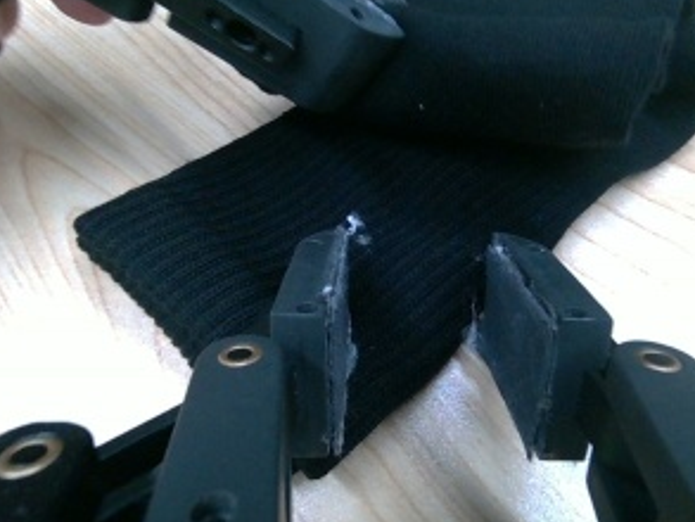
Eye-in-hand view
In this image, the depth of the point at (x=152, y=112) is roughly 157 millimeters.
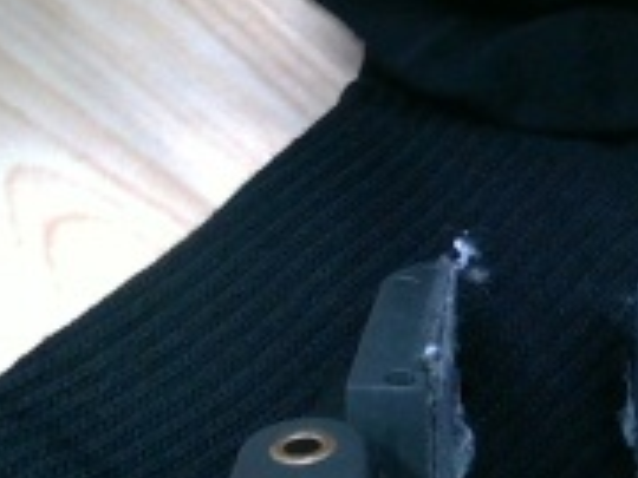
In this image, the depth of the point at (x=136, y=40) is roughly 169 millimeters.
